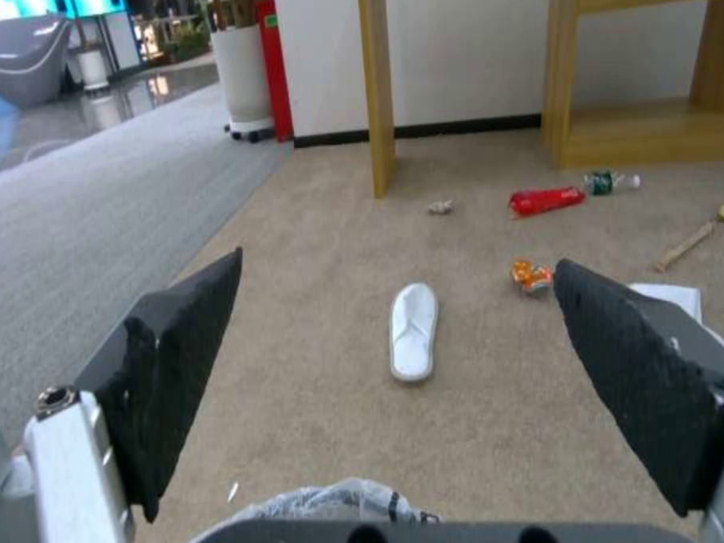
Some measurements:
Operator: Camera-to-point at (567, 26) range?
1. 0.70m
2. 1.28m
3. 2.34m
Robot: 2. 1.28m
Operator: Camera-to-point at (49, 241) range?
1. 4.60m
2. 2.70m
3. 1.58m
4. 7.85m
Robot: 3. 1.58m
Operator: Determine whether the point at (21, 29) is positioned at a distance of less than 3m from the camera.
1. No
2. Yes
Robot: 1. No
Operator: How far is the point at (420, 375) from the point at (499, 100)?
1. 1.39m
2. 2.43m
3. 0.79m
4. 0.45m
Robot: 1. 1.39m
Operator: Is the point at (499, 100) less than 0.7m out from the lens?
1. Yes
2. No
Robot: 2. No
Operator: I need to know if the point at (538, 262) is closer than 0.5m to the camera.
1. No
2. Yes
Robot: 1. No
